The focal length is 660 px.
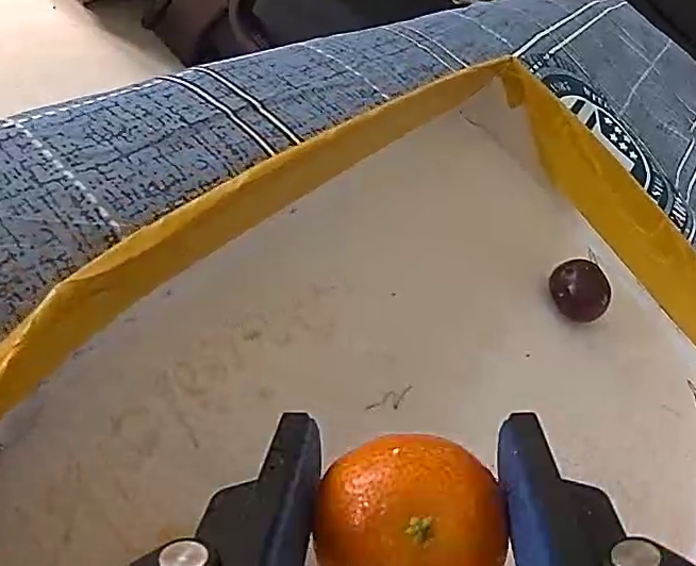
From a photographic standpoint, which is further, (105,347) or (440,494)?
(105,347)

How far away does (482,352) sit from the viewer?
245 millimetres

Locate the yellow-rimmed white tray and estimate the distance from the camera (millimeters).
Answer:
[627, 184], 313 millimeters

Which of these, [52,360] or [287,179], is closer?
[52,360]

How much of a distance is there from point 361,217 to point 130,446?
124mm

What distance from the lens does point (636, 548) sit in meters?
0.07

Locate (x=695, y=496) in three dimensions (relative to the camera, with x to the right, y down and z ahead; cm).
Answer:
(16.1, 10.3, 26.6)

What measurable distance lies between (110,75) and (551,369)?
1.26m

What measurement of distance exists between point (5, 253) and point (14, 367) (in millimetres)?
54

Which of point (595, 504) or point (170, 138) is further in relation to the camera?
point (170, 138)

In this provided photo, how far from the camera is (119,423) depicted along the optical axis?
0.523 feet

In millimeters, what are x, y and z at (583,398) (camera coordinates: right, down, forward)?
(99, 50, 262)

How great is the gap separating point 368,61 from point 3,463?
0.820ft

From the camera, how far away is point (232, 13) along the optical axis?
125.9 centimetres

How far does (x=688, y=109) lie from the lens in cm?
55.7

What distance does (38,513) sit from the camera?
0.448 ft

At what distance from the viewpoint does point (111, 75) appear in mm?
1271

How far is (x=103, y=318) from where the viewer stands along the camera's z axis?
0.15 m
